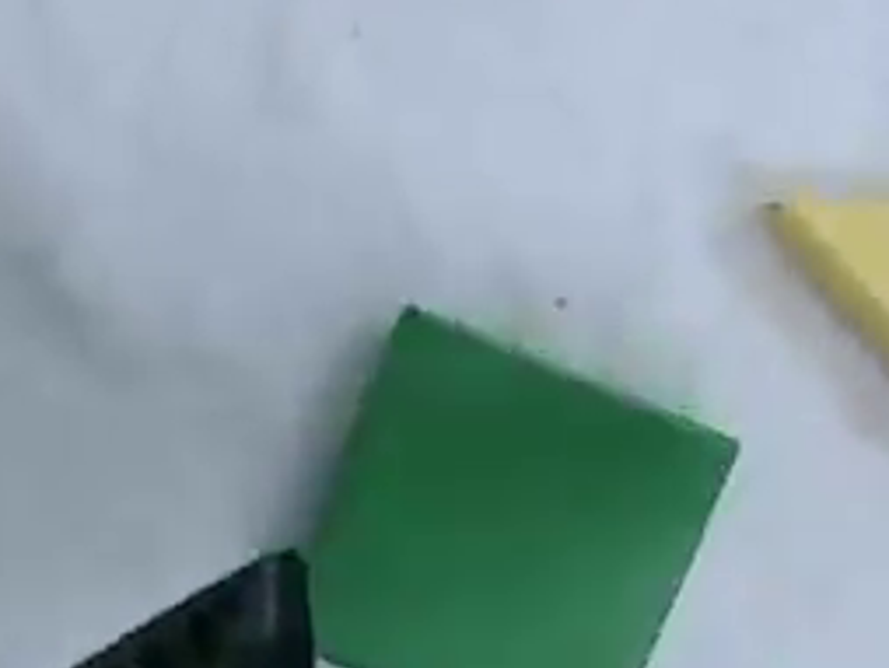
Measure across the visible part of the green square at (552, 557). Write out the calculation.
Actual span ~ 3.6 cm
Opposite edges: (341, 470), (671, 607)
Span in pixels = sqrt((671 - 341)**2 + (607 - 470)**2) = 357 px
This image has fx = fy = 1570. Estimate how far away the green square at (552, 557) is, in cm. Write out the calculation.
Depth = focal length * actual span / span in pixels = 1570 * 3.6 / 357 = 15.8 cm
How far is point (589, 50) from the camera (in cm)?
15.7
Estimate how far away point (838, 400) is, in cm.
15.9
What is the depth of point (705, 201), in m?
0.16
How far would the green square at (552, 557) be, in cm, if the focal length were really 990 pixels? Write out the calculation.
Depth = focal length * actual span / span in pixels = 990 * 3.6 / 357 = 10.0 cm
